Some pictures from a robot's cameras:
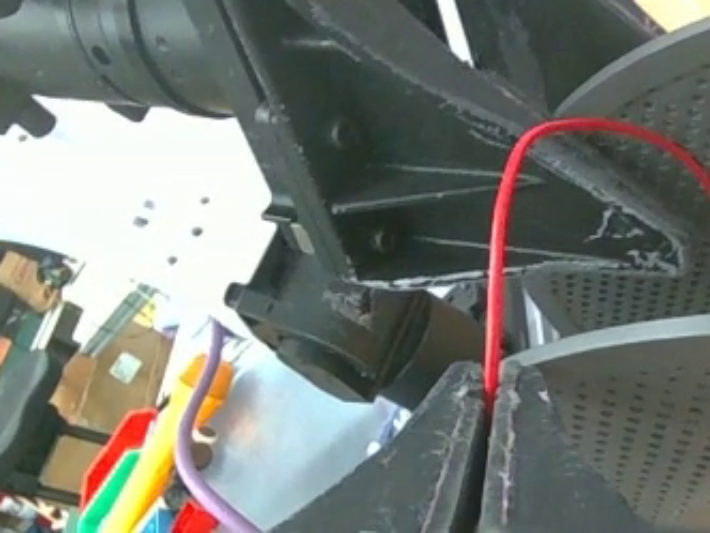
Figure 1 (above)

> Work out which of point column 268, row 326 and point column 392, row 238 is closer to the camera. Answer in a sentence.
I'd say point column 392, row 238.
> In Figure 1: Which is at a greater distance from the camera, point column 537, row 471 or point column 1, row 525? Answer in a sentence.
My answer is point column 1, row 525.
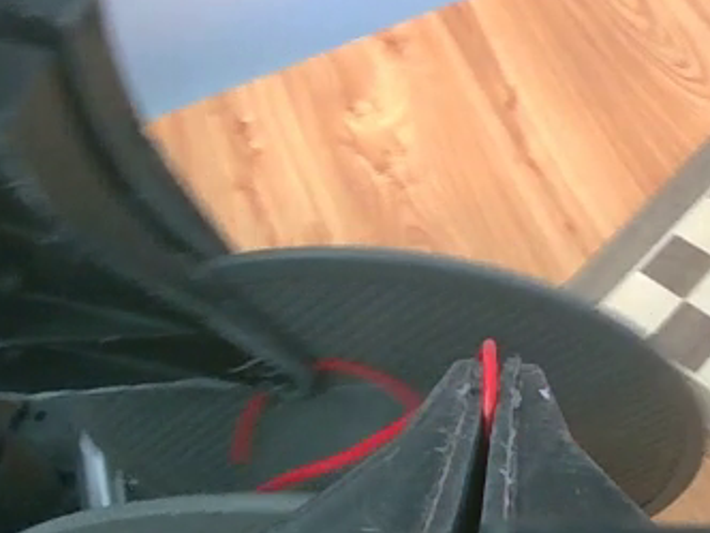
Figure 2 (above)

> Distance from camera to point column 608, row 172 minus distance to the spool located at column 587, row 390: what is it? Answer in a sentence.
Point column 608, row 172 sits 297 mm further back.
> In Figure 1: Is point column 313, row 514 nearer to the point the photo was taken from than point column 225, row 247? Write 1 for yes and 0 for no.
1
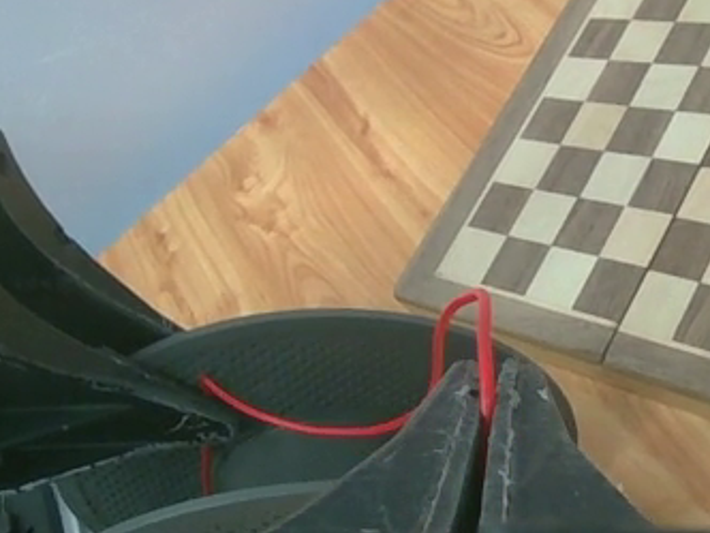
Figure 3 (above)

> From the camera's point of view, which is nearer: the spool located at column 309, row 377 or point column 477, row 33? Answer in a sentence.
The spool located at column 309, row 377 is closer.
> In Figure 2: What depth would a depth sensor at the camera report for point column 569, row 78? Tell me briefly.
590 mm or so.
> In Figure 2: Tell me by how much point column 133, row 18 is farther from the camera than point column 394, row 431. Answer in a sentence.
My estimate is 399 mm.
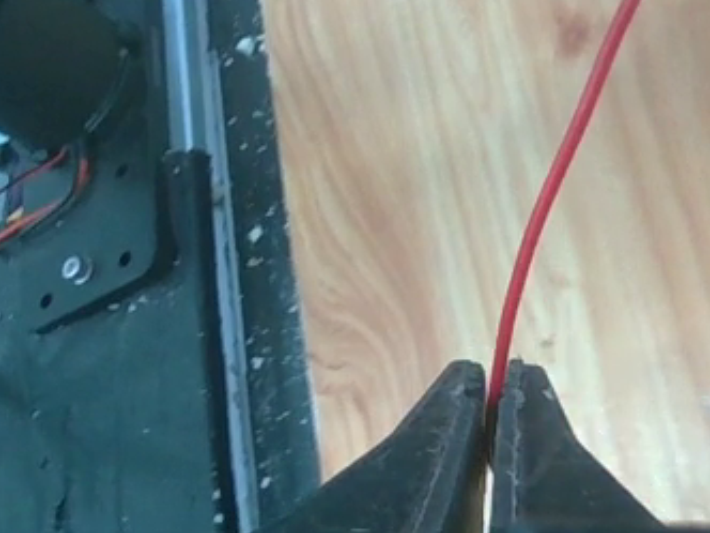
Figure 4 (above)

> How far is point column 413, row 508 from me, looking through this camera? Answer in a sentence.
Point column 413, row 508 sits about 86 mm away.
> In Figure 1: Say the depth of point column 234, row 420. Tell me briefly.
Roughly 856 mm from the viewpoint.
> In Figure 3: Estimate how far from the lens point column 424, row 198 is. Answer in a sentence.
The camera is 578 mm from point column 424, row 198.
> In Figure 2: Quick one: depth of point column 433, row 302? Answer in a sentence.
Its depth is about 228 mm.
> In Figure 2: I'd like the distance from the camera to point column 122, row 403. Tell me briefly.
Roughly 270 mm from the viewpoint.
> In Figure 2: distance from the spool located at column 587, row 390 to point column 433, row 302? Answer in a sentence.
My estimate is 51 mm.
